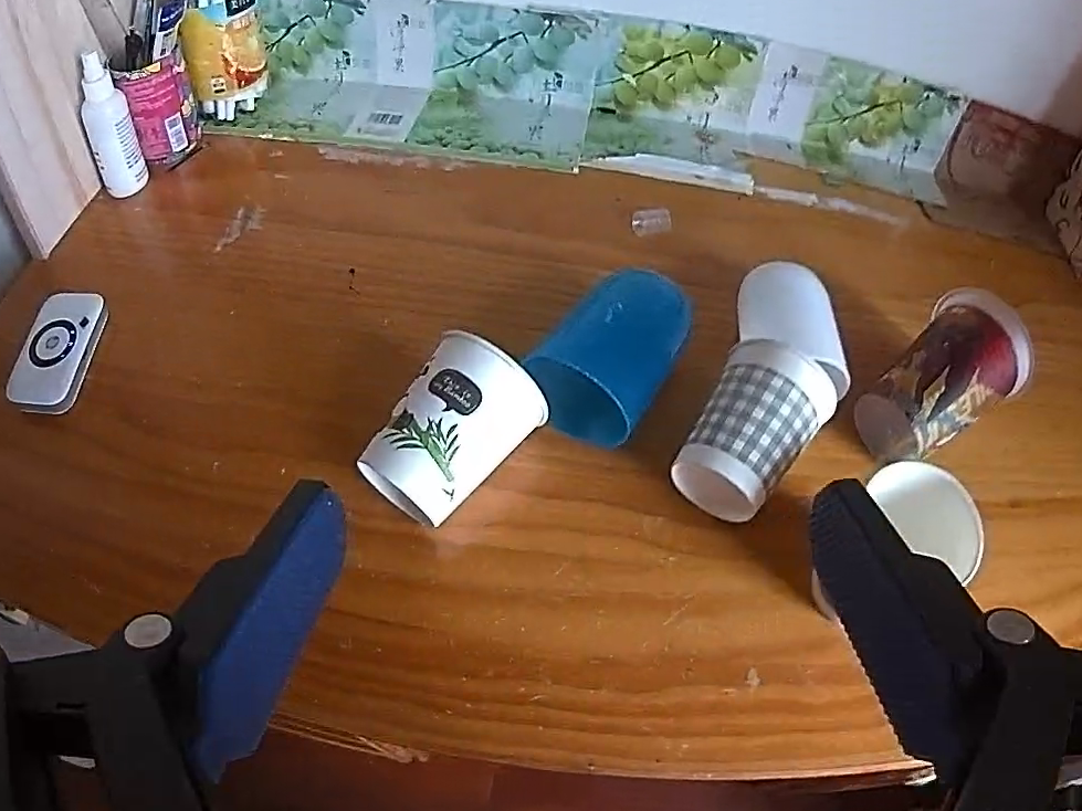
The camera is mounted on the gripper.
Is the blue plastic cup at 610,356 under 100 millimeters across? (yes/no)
yes

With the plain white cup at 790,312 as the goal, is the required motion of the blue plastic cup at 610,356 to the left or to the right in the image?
right

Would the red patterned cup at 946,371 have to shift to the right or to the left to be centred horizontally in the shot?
left

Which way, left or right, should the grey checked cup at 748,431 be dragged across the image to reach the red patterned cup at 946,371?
right

